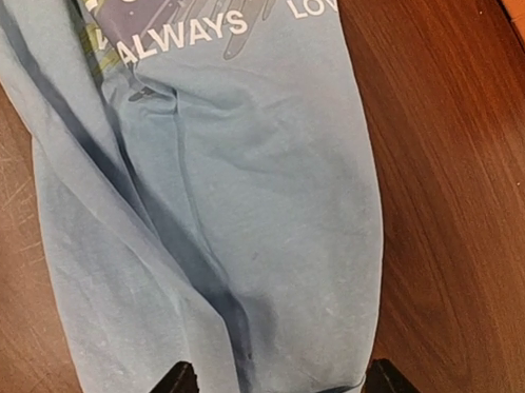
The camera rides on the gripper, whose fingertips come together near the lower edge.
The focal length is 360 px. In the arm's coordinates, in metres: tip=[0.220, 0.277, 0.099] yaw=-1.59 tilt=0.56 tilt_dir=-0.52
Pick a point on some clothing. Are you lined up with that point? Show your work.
Clothing: at (206, 177)
Spot straight below the gripper: (238, 316)
Gap right in the image ≈ -0.013 m
Gap up in the image ≈ 0.065 m
Image right, in the arm's axes = (cos(yaw), sin(yaw)) = (cos(-1.59), sin(-1.59)) = (-0.019, -1.000)
Image up, in the arm's axes = (-sin(yaw), cos(yaw)) = (1.000, -0.019)
Move = gap right × image right + gap up × image up = -0.013 × (-0.019, -1.000) + 0.065 × (1.000, -0.019) = (0.065, 0.012) m
Target = tip + move = (0.220, 0.277) + (0.065, 0.012) = (0.285, 0.289) m
Distance to move = √(0.065² + 0.012²) = 0.066 m
Lined up (within 0.02 m)? 0.066 ≥ 0.02, so no
